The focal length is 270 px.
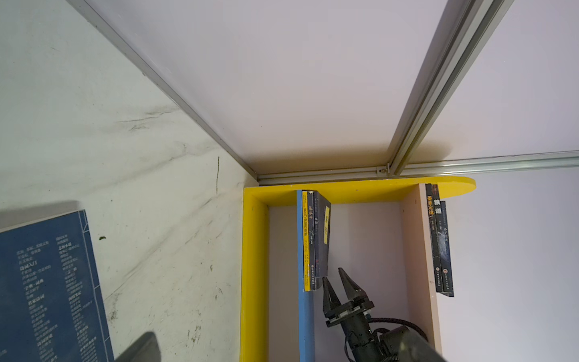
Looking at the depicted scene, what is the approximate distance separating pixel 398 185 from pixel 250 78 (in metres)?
0.394

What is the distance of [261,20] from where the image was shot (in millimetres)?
314

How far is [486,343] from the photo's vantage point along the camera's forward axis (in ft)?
2.160

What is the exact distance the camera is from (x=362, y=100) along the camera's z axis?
0.469 m

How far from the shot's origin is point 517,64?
385 mm

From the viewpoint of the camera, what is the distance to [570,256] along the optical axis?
667 millimetres

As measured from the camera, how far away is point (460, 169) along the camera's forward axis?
75.0cm

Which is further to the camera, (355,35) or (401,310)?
(401,310)

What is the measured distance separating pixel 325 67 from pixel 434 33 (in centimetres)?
13.5

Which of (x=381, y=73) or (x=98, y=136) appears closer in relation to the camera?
(x=98, y=136)

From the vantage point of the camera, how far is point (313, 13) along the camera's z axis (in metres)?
0.306

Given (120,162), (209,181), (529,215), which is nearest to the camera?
(120,162)

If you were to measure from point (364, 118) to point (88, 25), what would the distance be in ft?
1.400

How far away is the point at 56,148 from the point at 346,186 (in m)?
0.517

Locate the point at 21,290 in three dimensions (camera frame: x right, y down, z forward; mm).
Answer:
(-186, 71, 179)

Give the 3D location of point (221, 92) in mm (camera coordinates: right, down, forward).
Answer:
(-111, -133, 442)

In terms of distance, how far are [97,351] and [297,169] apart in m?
0.627

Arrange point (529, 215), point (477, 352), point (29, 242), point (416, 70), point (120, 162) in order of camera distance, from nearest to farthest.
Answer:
point (29, 242) → point (120, 162) → point (416, 70) → point (477, 352) → point (529, 215)

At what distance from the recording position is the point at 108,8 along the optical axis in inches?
11.59

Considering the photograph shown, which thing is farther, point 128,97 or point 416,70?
point 416,70

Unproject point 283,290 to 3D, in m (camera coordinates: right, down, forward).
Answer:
(-0.019, 0.304, 0.786)

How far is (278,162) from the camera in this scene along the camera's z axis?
745 millimetres

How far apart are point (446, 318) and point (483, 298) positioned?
0.102 meters
